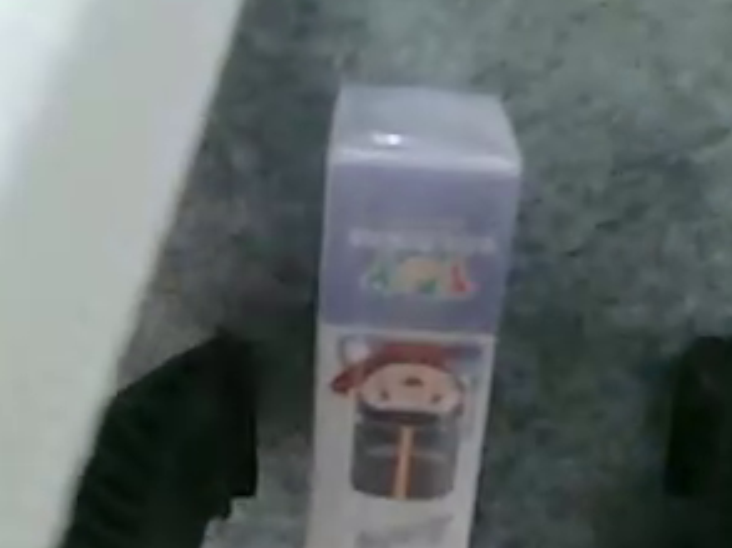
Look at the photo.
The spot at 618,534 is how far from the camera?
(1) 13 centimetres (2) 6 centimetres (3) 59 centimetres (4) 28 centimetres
1
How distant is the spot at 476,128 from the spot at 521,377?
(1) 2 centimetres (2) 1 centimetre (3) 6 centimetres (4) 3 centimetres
4
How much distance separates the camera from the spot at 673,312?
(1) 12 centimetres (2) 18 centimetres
1
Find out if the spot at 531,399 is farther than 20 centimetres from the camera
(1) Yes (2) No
2
